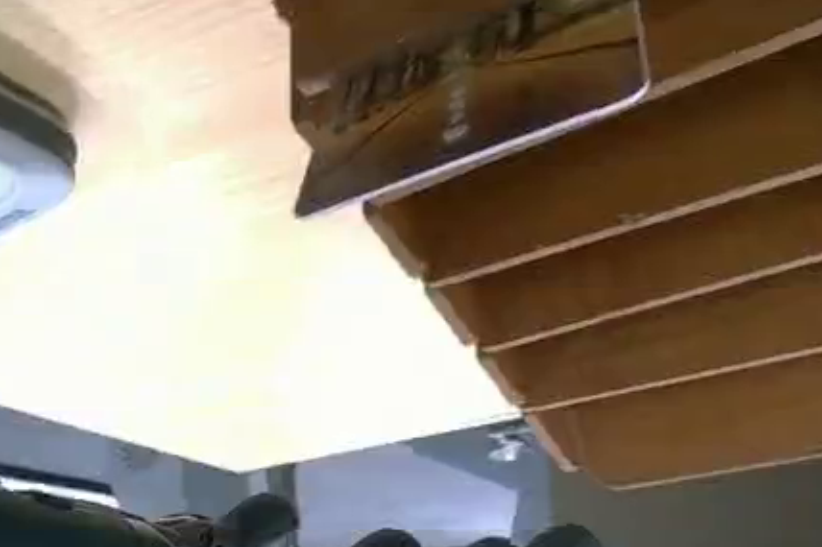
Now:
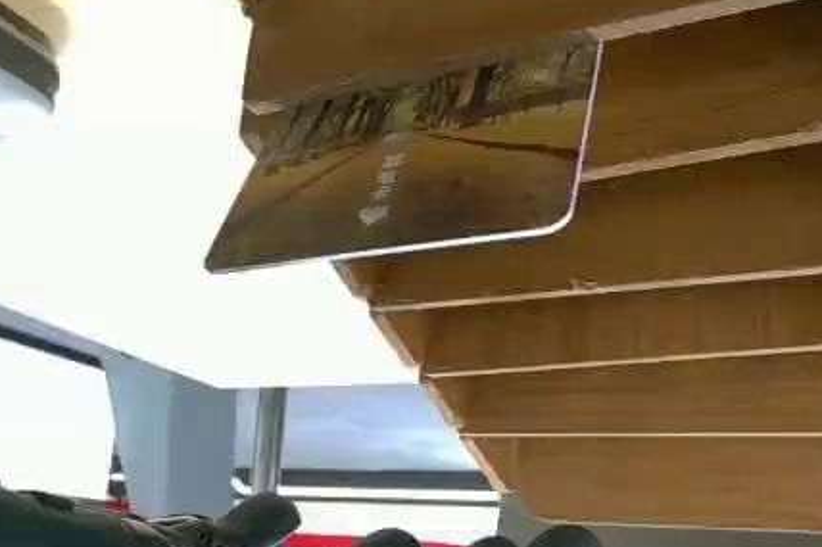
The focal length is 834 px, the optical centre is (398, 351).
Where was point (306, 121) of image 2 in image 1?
[361, 86]
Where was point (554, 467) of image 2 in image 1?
[617, 430]
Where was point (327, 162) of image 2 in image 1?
[393, 109]
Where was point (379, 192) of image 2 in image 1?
[453, 117]
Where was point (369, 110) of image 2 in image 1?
[422, 63]
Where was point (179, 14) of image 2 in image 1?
[184, 66]
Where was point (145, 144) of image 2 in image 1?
[154, 209]
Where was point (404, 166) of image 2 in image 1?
[470, 93]
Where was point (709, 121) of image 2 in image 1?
[734, 28]
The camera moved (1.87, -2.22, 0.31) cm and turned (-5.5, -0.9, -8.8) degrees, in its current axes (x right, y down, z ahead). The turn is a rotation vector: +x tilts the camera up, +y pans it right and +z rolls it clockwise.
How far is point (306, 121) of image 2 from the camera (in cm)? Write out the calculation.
Match in image 1: (361, 86)
Lens distortion: small
Corrected for the turn = (361, 86) rotated by (5.5, 0.9, 8.8) degrees = (422, -6)
Shift in y = -6 - 121 = -127 px
Pixels from centre = -6 - 351 = -357 px
Depth = (focal length · move down - pixels from centre · move ahead) / shift = (834 · (-2.22) - (-357) · 0.31) / (-127) = (-1851.48 - (-110.67)) / (-127) = -1740.81 / (-127) = 13.7 cm
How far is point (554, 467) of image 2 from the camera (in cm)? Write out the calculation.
Match in image 1: (617, 430)
Lens distortion: small
Corrected for the turn = (617, 430) rotated by (5.5, 0.9, 8.8) degrees = (621, 384)
Shift in y = 384 - 467 = -83 px
Pixels from centre = 384 - 351 = 33 px
Depth = (focal length · move down - pixels from centre · move ahead) / shift = (834 · (-2.22) - 33 · 0.31) / (-83) = (-1851.48 - 10.23) / (-83) = -1861.71 / (-83) = 22.4 cm
